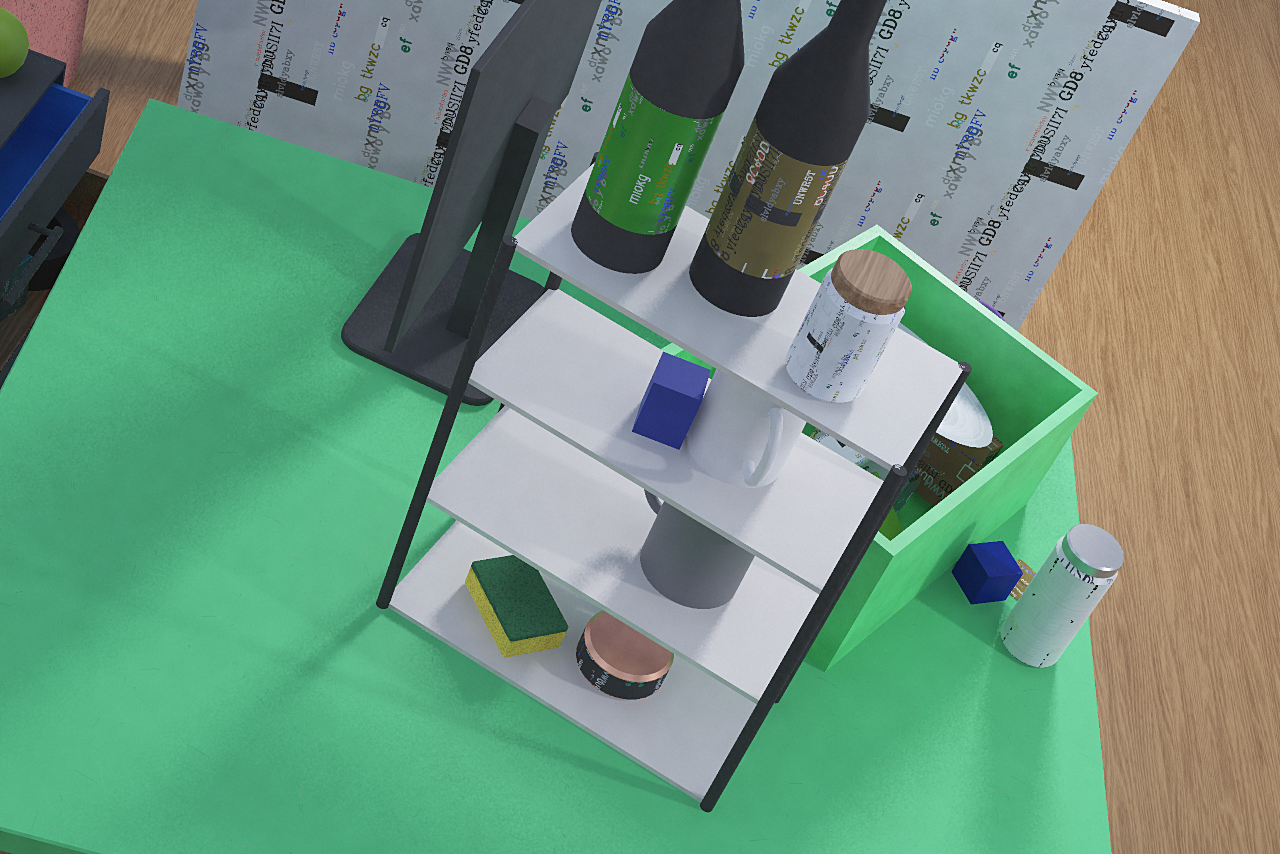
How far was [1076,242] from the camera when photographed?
12.468 ft

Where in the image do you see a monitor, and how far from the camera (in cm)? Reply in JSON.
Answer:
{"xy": [471, 196], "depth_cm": 187.4}

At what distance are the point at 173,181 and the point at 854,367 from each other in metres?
0.947

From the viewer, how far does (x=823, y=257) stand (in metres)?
2.117

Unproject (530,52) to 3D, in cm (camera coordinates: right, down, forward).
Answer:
(-9.9, -33.8, 183.0)

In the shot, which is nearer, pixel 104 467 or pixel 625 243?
pixel 625 243

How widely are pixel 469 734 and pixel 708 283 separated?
466 millimetres

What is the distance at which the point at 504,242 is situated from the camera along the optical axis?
1.535 m

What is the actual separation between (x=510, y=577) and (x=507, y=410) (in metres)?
0.152

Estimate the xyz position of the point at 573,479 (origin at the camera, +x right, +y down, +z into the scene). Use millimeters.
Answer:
(-59, 46, 1795)

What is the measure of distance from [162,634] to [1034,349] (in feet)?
3.099

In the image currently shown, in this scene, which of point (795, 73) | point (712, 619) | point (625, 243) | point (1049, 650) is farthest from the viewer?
point (1049, 650)

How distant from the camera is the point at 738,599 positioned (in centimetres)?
175.3

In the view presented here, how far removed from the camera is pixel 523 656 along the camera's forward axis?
71.71 inches

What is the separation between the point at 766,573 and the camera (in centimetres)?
178.7

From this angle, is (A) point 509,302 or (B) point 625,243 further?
(A) point 509,302

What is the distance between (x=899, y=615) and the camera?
202.1 centimetres

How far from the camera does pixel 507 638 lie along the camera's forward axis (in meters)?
1.800

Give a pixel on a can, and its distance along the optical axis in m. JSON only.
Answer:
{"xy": [621, 659], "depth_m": 1.808}
